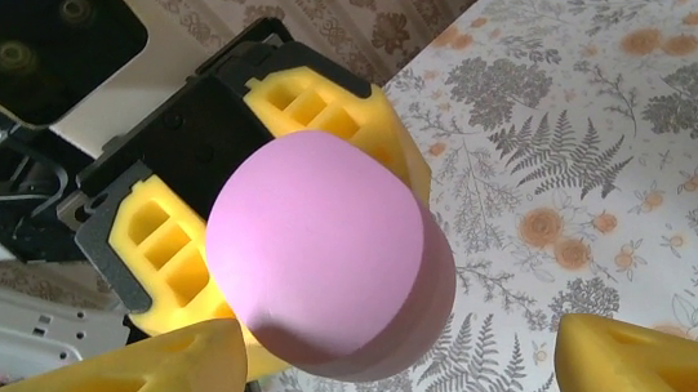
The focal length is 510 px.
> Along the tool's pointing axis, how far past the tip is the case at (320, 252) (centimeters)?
0.6 cm
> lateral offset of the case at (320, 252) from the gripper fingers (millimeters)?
left: 15 mm
